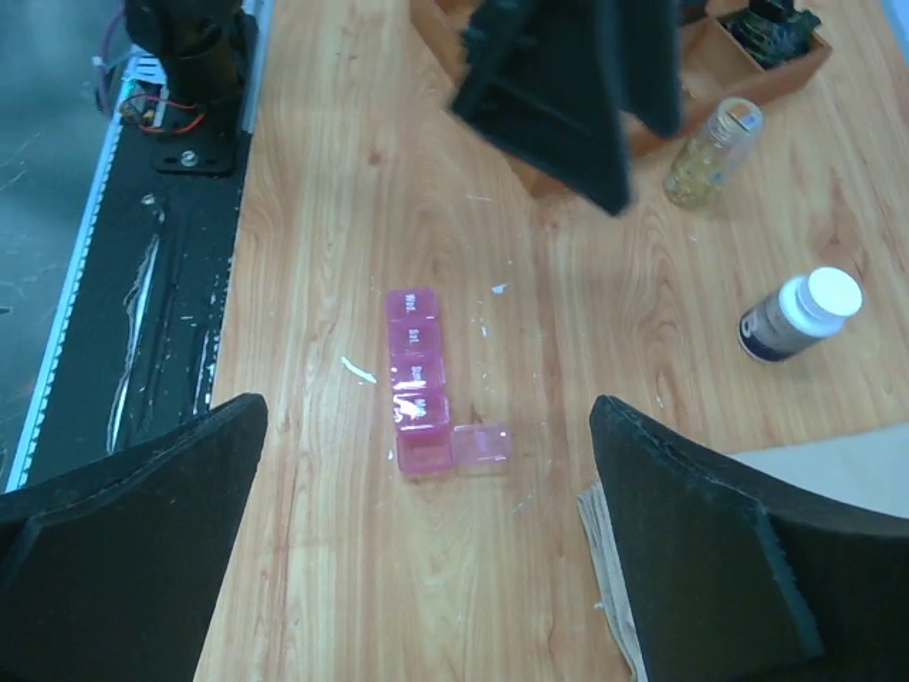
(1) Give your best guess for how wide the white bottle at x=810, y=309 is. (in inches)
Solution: about 2.0 in
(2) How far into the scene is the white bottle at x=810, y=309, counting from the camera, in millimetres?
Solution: about 396 mm
